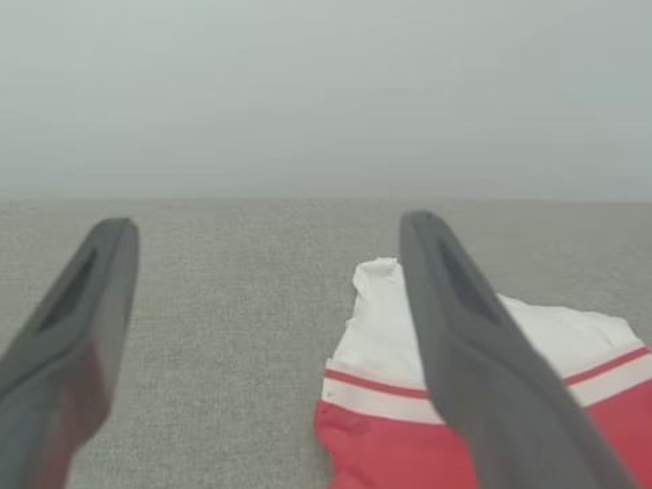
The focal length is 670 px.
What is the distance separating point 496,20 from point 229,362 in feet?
1.481

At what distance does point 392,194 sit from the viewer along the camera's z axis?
0.705 m

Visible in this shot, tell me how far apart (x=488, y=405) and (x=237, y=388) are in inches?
9.90

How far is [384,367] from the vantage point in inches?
12.05

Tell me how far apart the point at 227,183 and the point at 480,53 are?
28.0cm

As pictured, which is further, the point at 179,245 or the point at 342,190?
the point at 342,190

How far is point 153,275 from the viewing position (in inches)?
15.20

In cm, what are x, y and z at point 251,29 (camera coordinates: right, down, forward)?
(-6.6, -19.7, 59.0)

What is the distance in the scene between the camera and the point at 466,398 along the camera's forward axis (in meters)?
0.079

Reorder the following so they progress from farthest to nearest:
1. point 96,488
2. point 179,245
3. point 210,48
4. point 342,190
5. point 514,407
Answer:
point 342,190 > point 210,48 > point 179,245 > point 96,488 > point 514,407

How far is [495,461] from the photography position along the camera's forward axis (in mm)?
73

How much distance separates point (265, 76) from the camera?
2.022 feet

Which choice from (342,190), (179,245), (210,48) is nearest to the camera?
(179,245)

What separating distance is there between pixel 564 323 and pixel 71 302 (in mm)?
312

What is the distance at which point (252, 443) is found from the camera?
0.288 metres

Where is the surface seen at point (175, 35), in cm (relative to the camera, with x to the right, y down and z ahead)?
(-13.4, -18.9, 58.3)

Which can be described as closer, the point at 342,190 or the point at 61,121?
the point at 61,121

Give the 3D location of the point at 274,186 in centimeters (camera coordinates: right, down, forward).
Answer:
(-5.1, -6.1, 67.9)

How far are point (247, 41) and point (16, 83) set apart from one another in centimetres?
21.4

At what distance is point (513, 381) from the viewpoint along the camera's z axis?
7.4 cm

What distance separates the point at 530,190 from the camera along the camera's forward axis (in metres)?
0.734

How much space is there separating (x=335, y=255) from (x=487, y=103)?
32.8cm

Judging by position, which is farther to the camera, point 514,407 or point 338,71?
point 338,71
